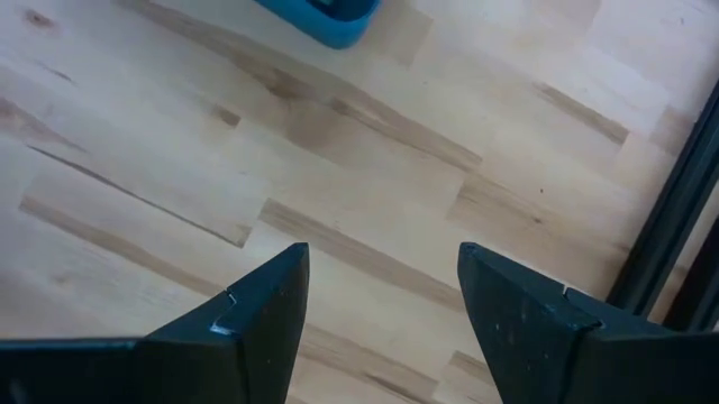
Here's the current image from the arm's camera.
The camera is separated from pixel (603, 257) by 0.30m.
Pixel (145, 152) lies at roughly 0.26m from the camera.
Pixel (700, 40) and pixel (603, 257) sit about 0.19m from each other.
